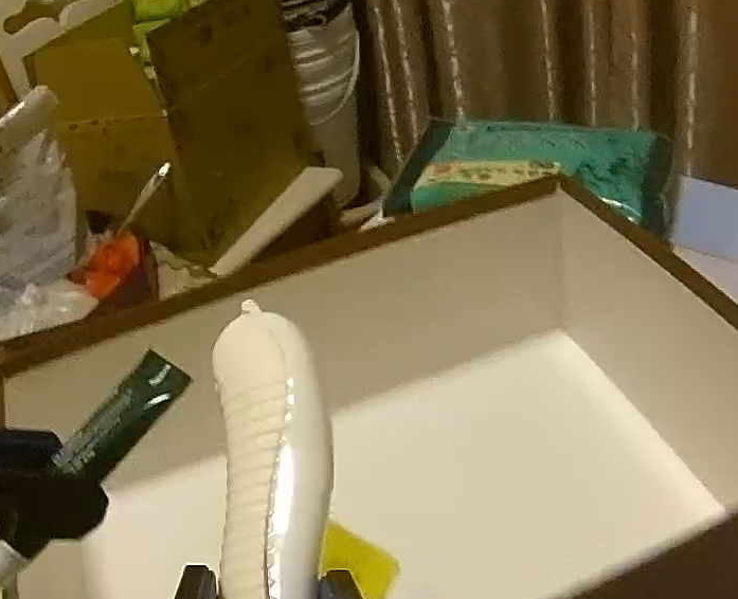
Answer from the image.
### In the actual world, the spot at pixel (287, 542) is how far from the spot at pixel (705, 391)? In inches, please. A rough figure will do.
13 in.

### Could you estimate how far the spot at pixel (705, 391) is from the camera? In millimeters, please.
399 mm.

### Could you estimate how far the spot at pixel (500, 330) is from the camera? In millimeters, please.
510 mm.

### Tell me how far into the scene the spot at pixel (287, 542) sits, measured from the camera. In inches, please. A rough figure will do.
5 in.

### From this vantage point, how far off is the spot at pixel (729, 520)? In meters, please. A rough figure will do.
0.26 m.

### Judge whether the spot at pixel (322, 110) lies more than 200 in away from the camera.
No.

